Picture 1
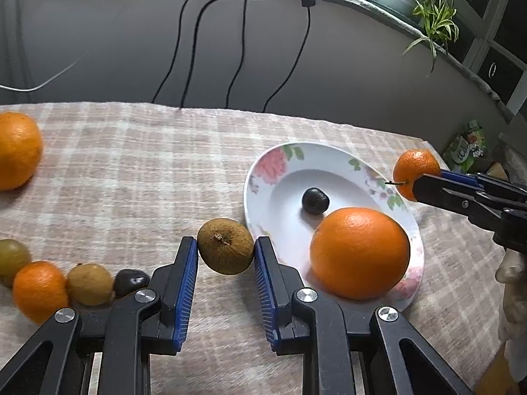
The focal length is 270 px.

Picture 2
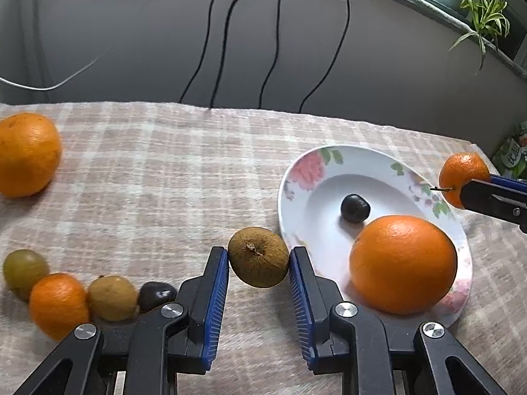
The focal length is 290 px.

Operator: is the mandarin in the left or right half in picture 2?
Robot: left
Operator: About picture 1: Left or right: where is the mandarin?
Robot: left
